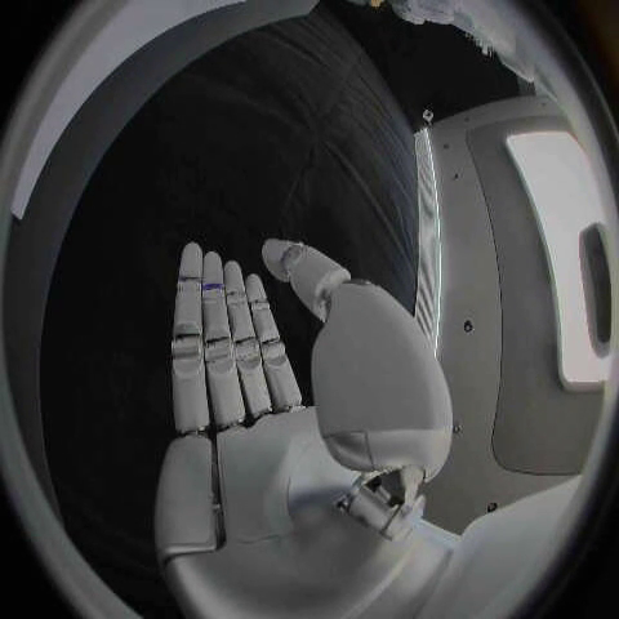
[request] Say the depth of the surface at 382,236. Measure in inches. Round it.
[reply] 46 inches
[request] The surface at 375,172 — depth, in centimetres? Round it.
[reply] 113 centimetres
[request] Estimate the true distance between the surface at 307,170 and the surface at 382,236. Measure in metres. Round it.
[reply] 0.70 metres
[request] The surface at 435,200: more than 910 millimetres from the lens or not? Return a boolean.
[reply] true
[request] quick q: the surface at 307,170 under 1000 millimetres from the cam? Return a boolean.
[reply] true
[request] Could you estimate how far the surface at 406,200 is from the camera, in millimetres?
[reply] 1507 millimetres
